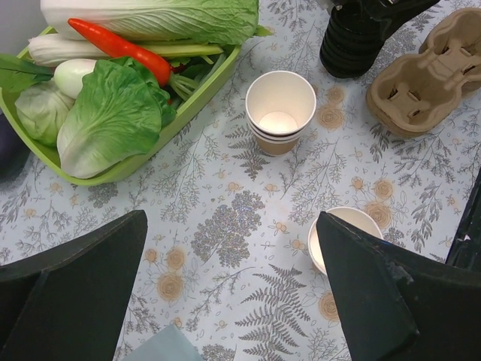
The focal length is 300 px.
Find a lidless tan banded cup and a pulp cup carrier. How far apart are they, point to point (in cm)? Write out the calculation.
Lidless tan banded cup: at (279, 113), depth ≈ 44.7 cm
Pulp cup carrier: at (428, 75), depth ≈ 41.5 cm
Gap in the image plane ≈ 21.4 cm
Depth gap = 44.7 - 41.5 = 3.2 cm
Straight-line distance = sqrt(gap in the image plane^2 + depth gap^2) = sqrt(21.4^2 + 3.2^2) = 21.6 cm
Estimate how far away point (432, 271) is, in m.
0.075
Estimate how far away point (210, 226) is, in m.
0.456
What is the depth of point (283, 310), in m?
0.417
